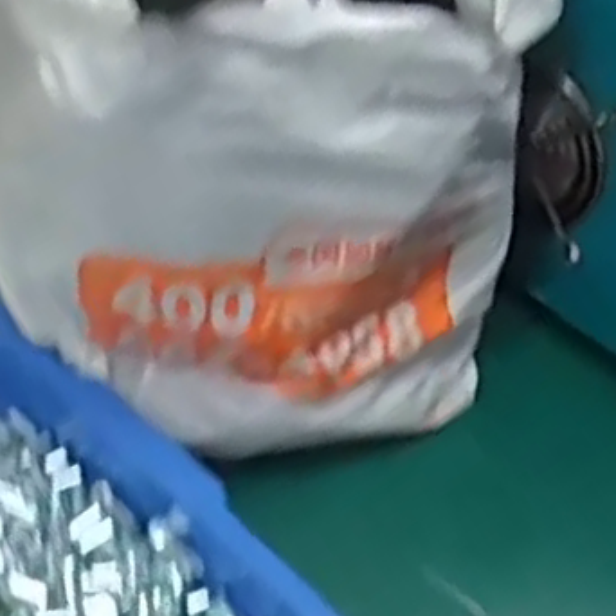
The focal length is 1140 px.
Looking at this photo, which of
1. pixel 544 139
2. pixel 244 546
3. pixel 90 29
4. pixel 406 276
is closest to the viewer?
pixel 90 29

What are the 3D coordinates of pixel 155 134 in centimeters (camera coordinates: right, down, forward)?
(-5.3, -6.0, 39.6)

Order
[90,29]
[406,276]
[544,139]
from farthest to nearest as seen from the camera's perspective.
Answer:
[544,139] → [406,276] → [90,29]

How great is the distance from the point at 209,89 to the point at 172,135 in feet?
0.068

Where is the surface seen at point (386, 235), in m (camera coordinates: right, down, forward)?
(0.031, -0.029, 0.454)

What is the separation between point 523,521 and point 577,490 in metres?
0.028

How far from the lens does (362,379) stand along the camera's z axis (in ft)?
1.634

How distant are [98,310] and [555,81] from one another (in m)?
0.231

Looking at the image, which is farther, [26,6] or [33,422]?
[33,422]

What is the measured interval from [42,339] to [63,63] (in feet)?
0.464

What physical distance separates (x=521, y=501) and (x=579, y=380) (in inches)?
2.65

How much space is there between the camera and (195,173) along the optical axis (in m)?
0.406

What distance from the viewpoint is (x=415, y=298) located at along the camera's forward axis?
1.635 feet

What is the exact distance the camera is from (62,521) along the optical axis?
1.523 ft

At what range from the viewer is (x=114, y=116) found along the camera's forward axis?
15.40 inches

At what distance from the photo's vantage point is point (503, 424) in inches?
21.73

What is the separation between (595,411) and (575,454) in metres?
0.025

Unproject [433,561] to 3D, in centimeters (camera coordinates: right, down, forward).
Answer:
(5.9, 11.9, 53.6)

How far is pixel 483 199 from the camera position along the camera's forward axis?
19.80 inches

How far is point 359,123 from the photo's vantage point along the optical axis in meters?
0.430

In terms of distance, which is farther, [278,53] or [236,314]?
[236,314]

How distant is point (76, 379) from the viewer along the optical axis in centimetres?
49.0

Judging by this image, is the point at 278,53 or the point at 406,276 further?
the point at 406,276
